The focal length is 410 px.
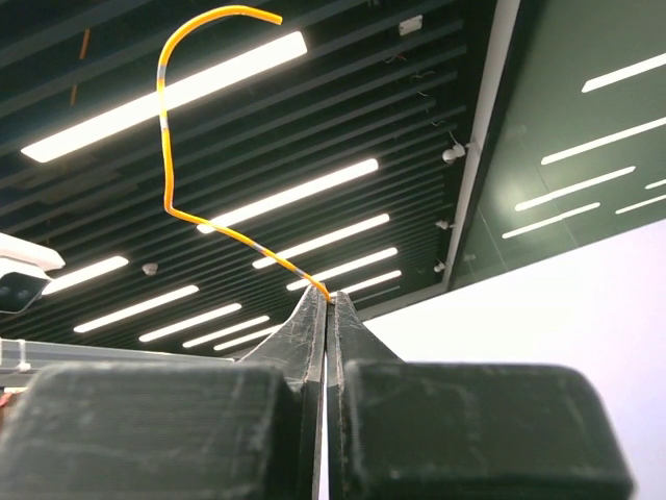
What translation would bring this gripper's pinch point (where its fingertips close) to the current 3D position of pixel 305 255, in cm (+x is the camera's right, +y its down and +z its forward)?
(-30.5, 4.6, 415.3)

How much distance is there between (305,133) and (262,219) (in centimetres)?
103.7

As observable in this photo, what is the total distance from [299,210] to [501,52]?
191.5 cm

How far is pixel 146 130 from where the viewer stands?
210.7cm

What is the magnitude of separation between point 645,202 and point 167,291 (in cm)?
380.1

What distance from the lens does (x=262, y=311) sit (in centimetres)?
509.2

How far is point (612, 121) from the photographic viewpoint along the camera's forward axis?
6.313 ft

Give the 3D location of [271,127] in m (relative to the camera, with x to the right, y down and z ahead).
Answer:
(-0.343, -0.658, 2.196)

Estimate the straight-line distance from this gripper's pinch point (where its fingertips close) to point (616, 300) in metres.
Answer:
0.89

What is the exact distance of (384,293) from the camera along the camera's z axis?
226.26 inches

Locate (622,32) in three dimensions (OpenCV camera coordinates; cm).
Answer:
(112.0, -84.2, 156.8)

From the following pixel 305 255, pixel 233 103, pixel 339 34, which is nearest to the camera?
pixel 339 34

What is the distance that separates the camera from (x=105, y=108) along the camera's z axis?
1.73 meters

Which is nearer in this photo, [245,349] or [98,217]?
[98,217]

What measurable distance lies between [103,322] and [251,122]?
290.7cm

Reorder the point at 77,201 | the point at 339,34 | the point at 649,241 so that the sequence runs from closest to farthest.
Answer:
the point at 649,241 < the point at 339,34 < the point at 77,201

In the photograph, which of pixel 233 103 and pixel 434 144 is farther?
pixel 434 144

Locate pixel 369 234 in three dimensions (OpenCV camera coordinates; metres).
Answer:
(0.373, -0.156, 4.318)

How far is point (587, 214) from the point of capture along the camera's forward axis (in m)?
2.48

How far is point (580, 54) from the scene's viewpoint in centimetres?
176.9

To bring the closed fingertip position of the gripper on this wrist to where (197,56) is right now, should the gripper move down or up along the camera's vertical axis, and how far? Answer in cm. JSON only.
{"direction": "up", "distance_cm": 83.1}

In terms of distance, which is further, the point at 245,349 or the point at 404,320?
the point at 245,349

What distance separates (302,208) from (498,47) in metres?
1.80

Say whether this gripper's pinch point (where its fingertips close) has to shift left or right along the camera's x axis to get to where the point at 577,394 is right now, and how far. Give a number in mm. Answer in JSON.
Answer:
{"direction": "right", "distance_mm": 23}

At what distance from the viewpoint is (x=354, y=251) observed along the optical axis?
4543mm

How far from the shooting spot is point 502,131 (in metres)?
2.63

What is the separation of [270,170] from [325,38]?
108.7 cm
